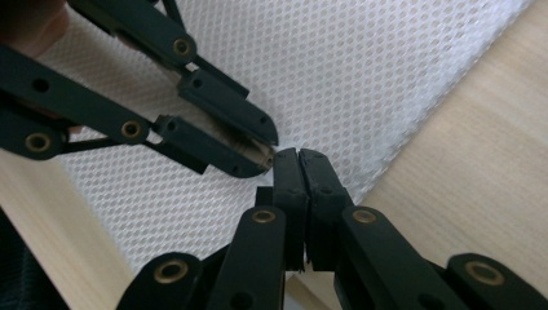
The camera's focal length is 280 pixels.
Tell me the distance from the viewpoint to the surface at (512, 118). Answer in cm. ~10.4 cm.
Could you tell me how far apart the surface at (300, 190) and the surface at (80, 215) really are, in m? ~0.127 m.
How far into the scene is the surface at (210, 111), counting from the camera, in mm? ~96 mm.
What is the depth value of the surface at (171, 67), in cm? ~9.4 cm.
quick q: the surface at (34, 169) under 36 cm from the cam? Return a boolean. True
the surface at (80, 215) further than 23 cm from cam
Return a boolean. False
